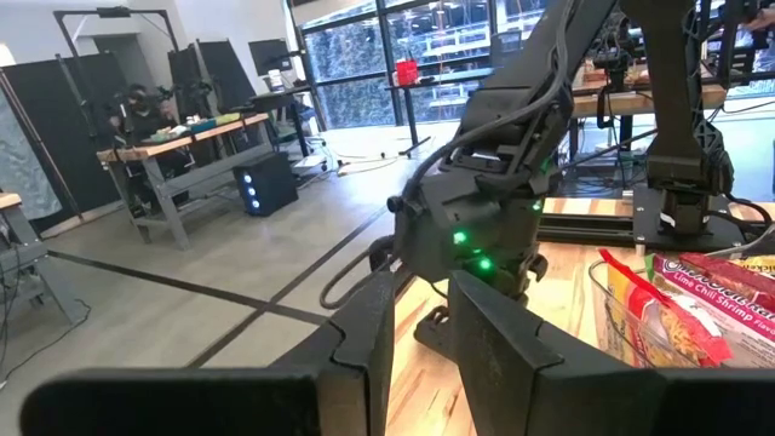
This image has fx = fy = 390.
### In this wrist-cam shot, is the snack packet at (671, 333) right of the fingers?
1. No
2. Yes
2

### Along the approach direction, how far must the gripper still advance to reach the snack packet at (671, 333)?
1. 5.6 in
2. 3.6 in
1

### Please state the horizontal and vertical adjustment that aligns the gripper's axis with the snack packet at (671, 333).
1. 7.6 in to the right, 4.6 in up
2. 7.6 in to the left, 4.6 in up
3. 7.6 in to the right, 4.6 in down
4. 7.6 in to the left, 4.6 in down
3

